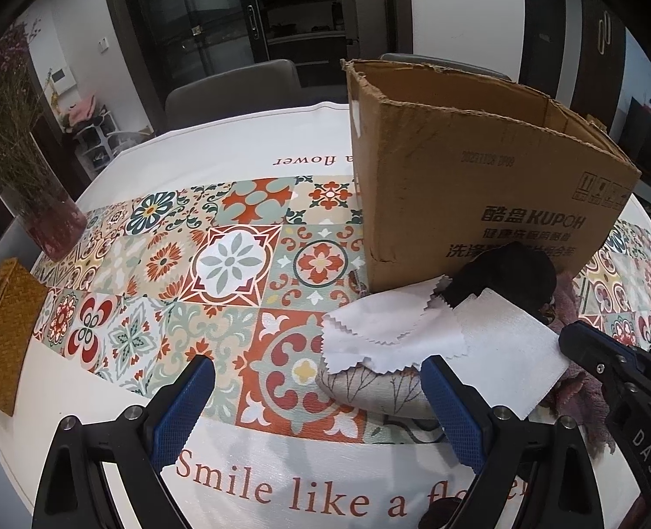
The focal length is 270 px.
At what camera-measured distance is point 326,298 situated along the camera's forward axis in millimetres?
222

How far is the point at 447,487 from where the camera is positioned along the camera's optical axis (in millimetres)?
120

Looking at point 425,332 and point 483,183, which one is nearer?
point 483,183

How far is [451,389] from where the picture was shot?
0.265ft

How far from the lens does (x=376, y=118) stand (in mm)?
106

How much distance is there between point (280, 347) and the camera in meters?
0.199

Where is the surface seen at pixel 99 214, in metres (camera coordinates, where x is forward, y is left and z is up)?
(0.382, 0.445, 0.109)

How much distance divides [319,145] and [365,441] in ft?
1.281

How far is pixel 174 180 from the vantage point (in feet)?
1.281

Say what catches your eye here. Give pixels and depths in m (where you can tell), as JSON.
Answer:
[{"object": "grey leaf-print cloth", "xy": [373, 388], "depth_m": 0.140}, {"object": "woven yellow case", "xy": [4, 336]}, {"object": "black cloth", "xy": [512, 270], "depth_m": 0.146}, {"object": "open cardboard box", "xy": [481, 192], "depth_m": 0.125}, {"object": "tiled-pattern tablecloth", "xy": [234, 266], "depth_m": 0.255}, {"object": "white ribbed cloth", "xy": [512, 336], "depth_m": 0.133}]

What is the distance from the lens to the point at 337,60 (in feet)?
8.099

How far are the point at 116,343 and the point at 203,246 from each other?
5.82 inches

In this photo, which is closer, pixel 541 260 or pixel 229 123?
pixel 541 260

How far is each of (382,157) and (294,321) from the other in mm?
145

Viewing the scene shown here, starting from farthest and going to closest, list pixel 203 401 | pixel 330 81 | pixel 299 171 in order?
pixel 330 81
pixel 299 171
pixel 203 401

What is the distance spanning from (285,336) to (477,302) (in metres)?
0.145

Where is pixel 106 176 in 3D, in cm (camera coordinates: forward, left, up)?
(50.4, 57.7, 24.9)

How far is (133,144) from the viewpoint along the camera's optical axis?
1231 mm
